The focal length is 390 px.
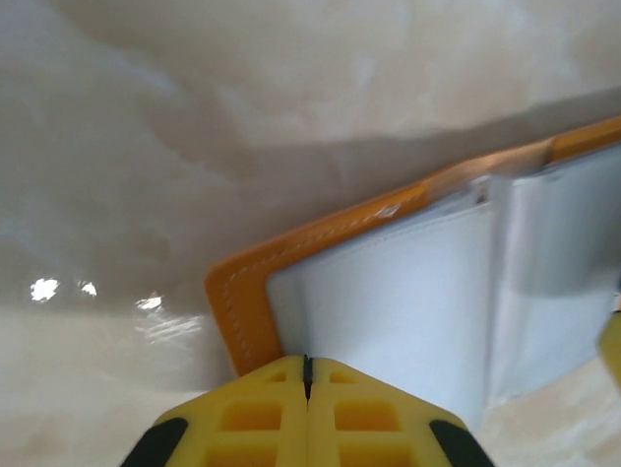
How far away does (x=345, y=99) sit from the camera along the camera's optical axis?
0.096 m

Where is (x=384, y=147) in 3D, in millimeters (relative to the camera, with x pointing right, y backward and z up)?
(20, -104, 23)

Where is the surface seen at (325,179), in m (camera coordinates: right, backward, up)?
(0.004, -0.102, 0.014)

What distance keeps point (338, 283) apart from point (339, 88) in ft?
0.154

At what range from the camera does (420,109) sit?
103 millimetres

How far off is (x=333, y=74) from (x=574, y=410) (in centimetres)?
19.7

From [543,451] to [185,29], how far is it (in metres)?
0.236

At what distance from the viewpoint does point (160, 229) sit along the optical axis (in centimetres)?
9.4

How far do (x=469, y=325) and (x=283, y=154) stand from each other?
7.8 cm

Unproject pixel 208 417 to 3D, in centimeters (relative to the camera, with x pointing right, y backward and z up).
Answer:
(-1.7, -6.4, -3.1)

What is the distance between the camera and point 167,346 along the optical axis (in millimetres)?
106

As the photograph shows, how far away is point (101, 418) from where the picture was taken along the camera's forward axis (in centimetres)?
10.8

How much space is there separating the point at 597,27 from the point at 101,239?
0.477 feet

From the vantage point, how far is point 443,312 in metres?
0.112

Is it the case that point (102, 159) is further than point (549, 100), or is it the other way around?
point (549, 100)

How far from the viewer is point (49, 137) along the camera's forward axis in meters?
0.080

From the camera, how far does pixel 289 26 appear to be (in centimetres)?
8.6

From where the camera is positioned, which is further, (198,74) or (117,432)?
(117,432)

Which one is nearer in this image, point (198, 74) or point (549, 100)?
point (198, 74)

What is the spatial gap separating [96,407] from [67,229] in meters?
0.053

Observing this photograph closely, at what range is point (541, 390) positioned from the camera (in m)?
0.170
